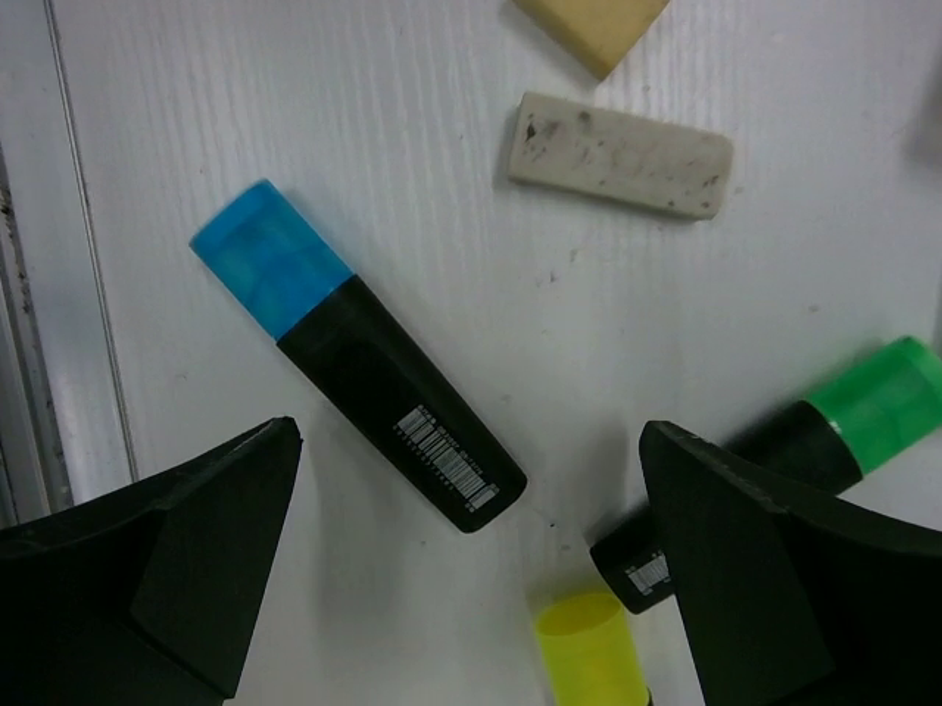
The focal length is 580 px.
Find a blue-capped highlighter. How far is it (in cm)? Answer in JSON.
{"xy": [359, 383], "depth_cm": 14.5}
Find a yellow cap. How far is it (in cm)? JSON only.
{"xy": [589, 655], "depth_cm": 15.8}
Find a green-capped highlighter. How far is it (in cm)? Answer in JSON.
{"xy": [802, 449], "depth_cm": 15.0}
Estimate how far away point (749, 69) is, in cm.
14.8
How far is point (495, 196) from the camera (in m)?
0.152
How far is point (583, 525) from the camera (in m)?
0.168
